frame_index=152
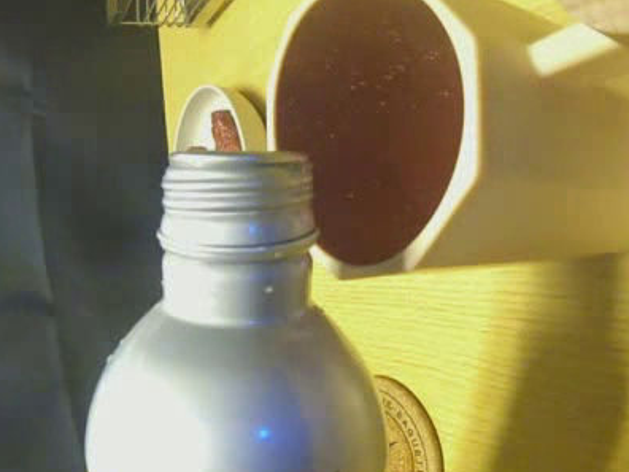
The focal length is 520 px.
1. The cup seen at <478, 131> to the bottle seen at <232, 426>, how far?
0.080 m
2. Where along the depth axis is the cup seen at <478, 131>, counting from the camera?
0.101 m
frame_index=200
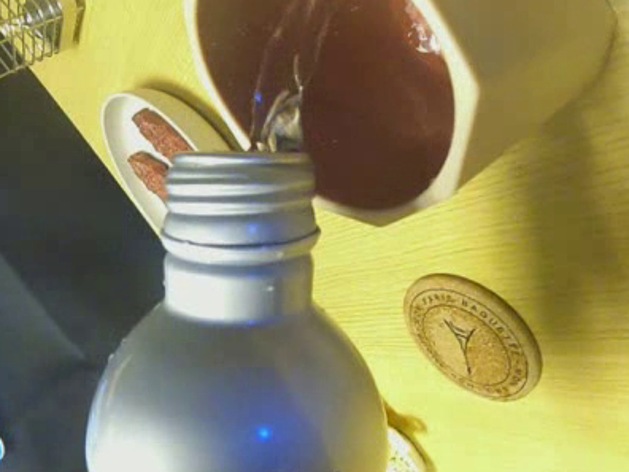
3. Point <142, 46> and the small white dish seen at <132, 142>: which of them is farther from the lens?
The small white dish seen at <132, 142>
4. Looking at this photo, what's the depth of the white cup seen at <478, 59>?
0.102 m
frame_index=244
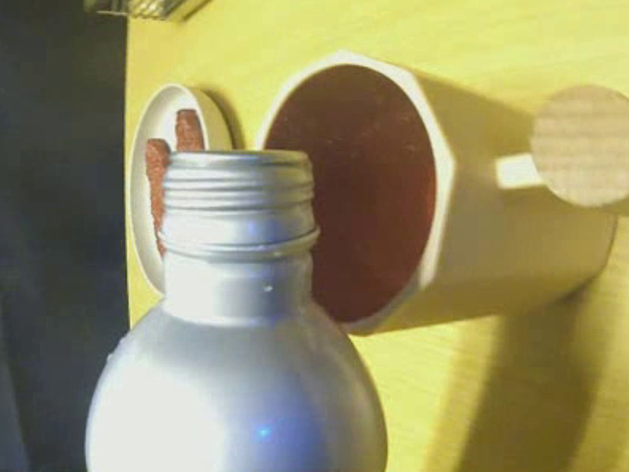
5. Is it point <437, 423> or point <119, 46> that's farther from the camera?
Point <119, 46>
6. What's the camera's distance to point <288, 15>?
0.369 m
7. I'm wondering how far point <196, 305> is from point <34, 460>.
0.704 m
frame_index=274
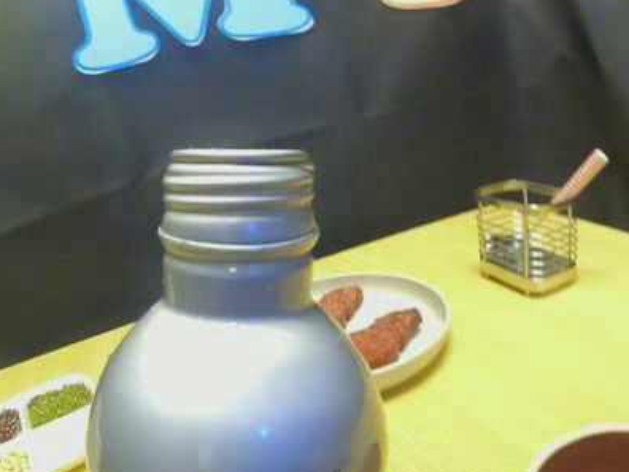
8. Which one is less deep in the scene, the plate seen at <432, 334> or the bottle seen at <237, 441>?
The bottle
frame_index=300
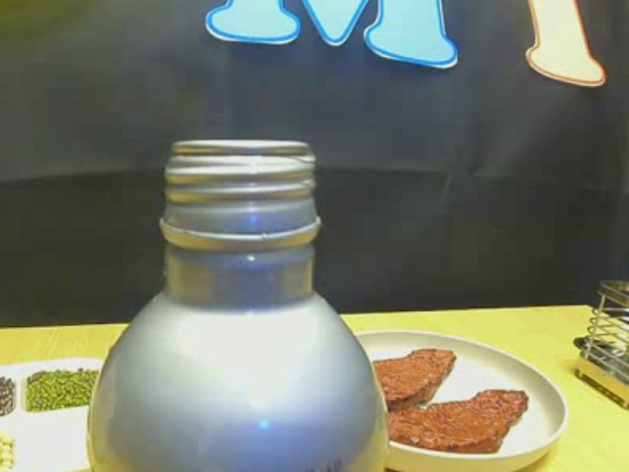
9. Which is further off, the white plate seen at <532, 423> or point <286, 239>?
The white plate seen at <532, 423>
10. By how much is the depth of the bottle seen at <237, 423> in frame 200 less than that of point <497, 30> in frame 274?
0.778 m
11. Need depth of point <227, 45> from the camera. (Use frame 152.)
0.473 m
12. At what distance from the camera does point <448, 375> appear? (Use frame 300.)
0.406 m
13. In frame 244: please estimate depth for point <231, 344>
0.084 m
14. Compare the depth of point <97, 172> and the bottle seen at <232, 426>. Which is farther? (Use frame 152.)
Point <97, 172>
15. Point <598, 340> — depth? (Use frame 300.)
0.460 m
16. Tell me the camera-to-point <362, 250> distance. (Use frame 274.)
0.712 m
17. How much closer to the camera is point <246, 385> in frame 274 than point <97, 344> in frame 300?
0.373 m
